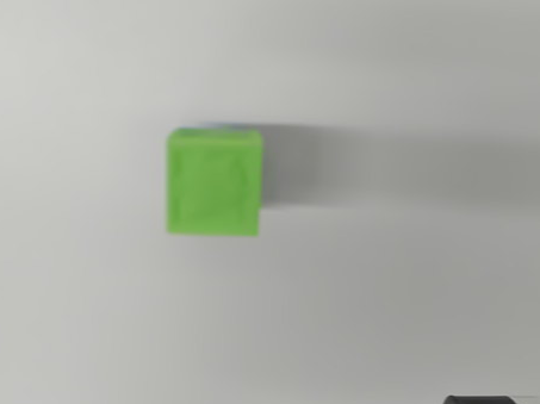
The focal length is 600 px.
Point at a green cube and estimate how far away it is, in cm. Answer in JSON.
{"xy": [212, 163], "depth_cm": 33.6}
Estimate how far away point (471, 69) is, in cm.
42.3
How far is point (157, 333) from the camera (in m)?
0.476
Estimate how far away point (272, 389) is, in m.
0.488
